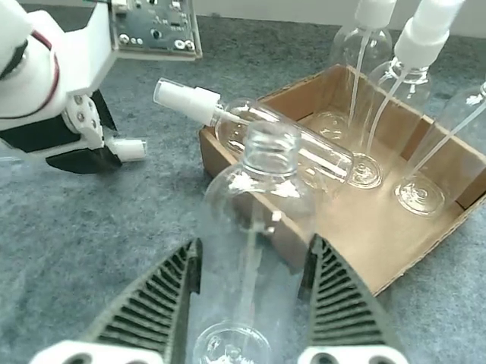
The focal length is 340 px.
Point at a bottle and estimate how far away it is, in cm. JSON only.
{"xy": [257, 229], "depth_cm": 11.6}
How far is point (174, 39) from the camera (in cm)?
15.2
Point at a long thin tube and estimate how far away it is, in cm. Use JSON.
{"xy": [474, 114], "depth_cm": 20.2}
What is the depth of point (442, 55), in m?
0.406
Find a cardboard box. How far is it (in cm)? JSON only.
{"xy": [382, 239], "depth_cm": 24.6}
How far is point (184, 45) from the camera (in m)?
0.154
